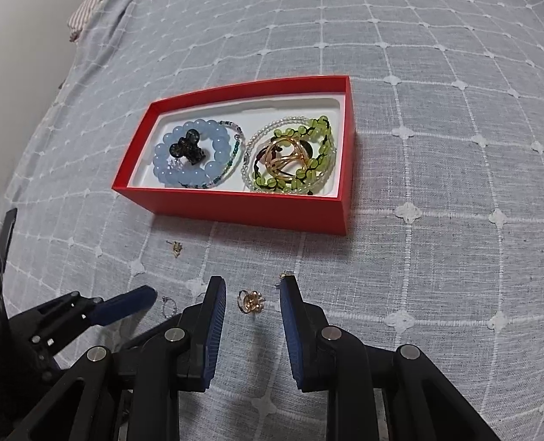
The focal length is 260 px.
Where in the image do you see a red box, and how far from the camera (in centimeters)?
(236, 209), 16.8 centimeters

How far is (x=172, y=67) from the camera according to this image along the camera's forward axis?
0.345 m

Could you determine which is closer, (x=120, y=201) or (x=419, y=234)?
(x=419, y=234)

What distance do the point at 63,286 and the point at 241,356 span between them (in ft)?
0.823

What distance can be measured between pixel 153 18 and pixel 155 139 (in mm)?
650

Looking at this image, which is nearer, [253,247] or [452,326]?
[452,326]

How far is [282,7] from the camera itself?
13.20 inches

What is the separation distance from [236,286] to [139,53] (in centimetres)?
57.9

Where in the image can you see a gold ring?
(251,301)

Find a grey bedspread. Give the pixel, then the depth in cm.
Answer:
[454,143], 16.9 cm

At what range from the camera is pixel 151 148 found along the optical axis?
0.211m

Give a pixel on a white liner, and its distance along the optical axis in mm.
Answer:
[142, 175], 204 mm

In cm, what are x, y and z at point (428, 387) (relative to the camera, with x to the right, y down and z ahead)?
(4.4, 4.6, 5.1)

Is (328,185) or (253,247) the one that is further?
(253,247)

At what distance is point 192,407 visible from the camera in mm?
151

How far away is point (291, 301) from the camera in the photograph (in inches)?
3.73

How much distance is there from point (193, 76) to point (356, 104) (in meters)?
0.226

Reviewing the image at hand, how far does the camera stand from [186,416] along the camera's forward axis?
149 mm

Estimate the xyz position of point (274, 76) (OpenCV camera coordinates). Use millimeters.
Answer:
(5, -156, 255)

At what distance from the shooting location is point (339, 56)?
0.243 meters

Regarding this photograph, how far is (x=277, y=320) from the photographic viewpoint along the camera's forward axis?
0.164 meters
